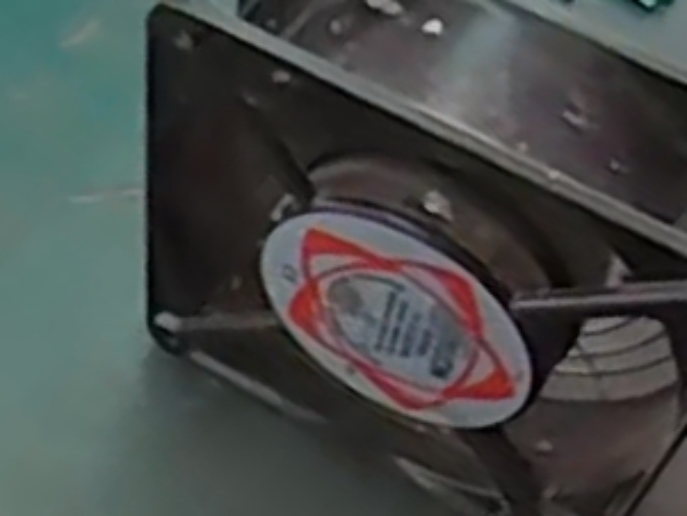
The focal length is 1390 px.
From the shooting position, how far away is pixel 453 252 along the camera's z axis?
10.29 inches

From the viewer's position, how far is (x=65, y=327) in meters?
0.349

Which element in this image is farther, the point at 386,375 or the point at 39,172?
the point at 39,172

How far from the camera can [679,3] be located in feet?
1.429

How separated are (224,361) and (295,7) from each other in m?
0.100

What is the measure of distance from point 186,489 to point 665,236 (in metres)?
0.141

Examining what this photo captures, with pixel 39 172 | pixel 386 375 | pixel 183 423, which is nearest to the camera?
pixel 386 375

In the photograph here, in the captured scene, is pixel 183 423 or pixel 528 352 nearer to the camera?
pixel 528 352

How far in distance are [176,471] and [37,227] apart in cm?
8.1

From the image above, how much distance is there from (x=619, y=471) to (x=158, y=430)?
0.109m

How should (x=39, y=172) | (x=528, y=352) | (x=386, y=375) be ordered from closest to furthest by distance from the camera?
(x=528, y=352), (x=386, y=375), (x=39, y=172)

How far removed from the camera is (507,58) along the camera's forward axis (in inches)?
9.91

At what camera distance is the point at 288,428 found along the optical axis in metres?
0.335

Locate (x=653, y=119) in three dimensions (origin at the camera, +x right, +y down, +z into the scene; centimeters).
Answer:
(5.6, -2.5, 25.8)

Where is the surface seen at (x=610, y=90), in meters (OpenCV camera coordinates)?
(0.048, -0.030, 0.257)

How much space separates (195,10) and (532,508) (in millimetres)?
136

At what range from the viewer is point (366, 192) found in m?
0.266

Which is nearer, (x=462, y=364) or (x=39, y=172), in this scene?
(x=462, y=364)

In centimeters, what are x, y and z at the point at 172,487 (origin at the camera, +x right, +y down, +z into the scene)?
(-4.0, 5.4, 32.4)

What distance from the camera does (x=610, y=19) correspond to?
0.432m

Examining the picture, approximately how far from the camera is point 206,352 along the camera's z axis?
0.341 meters

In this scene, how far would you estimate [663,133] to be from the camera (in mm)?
259

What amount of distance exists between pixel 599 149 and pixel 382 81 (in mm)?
40
